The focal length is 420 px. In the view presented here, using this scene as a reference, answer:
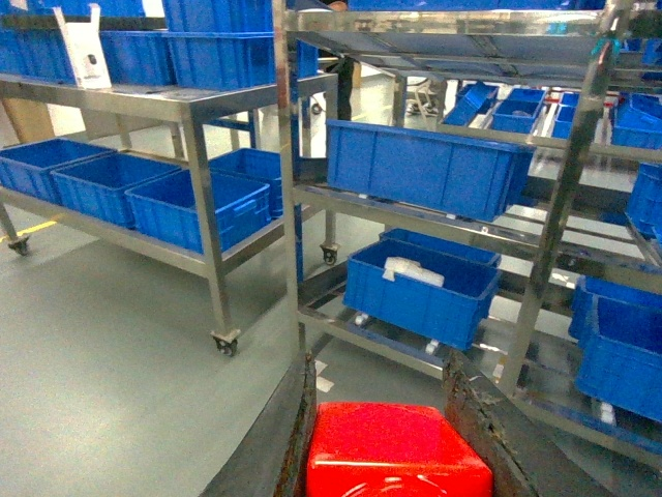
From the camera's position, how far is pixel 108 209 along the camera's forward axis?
1593 mm

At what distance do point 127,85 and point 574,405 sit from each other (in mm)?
1798

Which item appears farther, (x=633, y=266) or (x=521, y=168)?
(x=521, y=168)

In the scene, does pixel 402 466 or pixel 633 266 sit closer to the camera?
pixel 402 466

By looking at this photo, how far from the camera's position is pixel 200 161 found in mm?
1174

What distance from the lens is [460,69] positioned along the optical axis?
1203 mm

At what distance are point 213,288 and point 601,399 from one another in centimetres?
116.0

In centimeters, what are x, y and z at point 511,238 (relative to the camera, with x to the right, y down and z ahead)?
(37.4, -4.3, 88.7)

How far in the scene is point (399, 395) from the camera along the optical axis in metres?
1.40

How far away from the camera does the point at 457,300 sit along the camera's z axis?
115.0 cm

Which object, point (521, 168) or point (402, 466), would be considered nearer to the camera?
point (402, 466)

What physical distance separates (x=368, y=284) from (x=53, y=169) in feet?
4.71

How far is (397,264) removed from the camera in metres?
1.24

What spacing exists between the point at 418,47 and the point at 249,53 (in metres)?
0.60

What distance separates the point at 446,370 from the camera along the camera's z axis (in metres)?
0.10

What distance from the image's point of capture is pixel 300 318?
4.370ft

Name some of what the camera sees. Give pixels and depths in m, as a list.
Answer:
- red block (398, 450): 0.076 m
- shelf (564, 197): 0.793 m

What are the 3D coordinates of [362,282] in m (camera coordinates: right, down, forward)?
(0.081, 0.074, 1.302)
